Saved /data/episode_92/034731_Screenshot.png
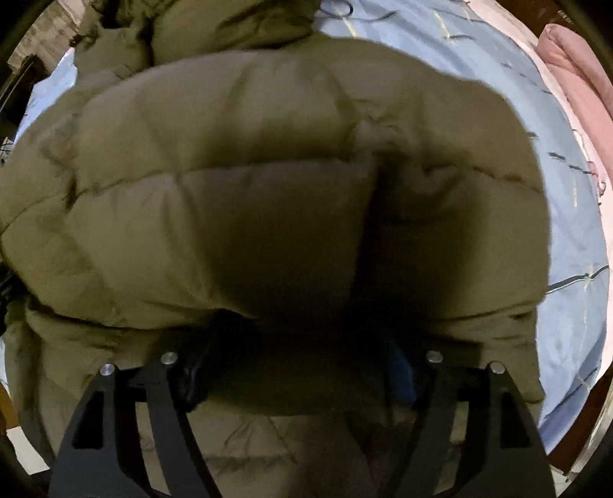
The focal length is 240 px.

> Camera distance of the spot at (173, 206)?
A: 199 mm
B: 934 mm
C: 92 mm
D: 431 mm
C
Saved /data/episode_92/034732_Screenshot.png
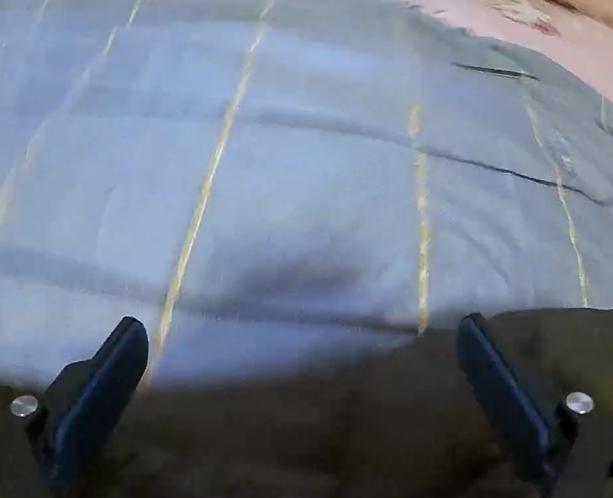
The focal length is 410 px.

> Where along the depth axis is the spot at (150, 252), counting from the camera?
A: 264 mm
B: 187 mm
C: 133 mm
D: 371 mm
A
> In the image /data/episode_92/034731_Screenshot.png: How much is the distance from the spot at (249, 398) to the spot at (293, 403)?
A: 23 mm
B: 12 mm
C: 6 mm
A
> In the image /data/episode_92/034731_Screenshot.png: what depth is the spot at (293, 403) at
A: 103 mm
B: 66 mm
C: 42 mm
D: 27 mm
A
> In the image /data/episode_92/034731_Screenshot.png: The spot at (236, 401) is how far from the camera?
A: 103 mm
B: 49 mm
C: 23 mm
A
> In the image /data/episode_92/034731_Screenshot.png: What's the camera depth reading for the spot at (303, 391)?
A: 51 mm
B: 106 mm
B
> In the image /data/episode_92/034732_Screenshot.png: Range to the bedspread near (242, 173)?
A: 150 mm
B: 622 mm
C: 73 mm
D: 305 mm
D
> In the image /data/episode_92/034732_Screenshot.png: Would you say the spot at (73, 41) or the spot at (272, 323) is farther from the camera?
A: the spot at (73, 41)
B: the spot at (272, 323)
A
